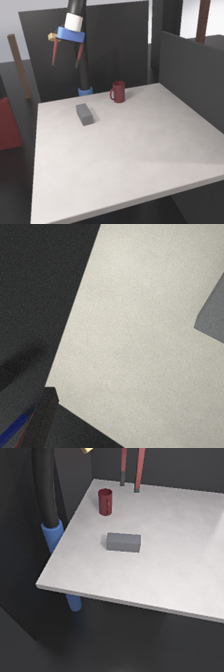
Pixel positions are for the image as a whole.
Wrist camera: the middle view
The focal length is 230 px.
Compute the depth of point (6, 233) in camera coordinates. Answer: 1.48 m.
What distance separates point (135, 411) from the camera? Answer: 0.57 m.
Please compare point (64, 248) and point (7, 381) and say which is nearer to the camera. Answer: Point (64, 248).
How long would a straight line from point (160, 227) to point (64, 248) be? Answer: 1.12 m.
How far away from the viewer does point (160, 227) sit? Answer: 0.34 m.
What's the as-the-crow-flies distance from point (7, 381) to point (6, 233)? Answer: 1.27 m.
